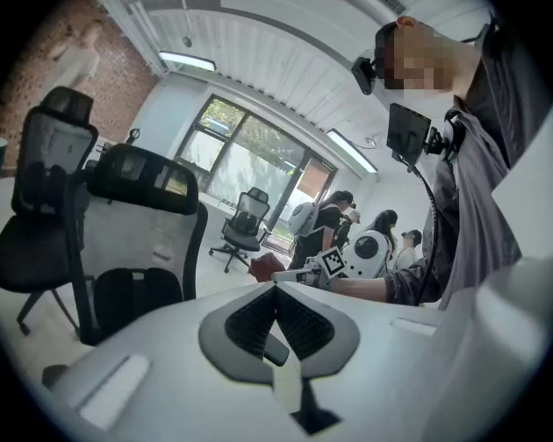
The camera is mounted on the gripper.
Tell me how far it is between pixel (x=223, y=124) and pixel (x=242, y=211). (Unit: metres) 2.128 metres
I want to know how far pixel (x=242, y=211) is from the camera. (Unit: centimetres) 201.6 centimetres
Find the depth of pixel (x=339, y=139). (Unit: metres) 1.793 metres
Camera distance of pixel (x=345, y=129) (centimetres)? 199.7 centimetres
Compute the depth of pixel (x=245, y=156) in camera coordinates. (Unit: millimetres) 2685 millimetres
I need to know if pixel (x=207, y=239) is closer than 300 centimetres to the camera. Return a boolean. true
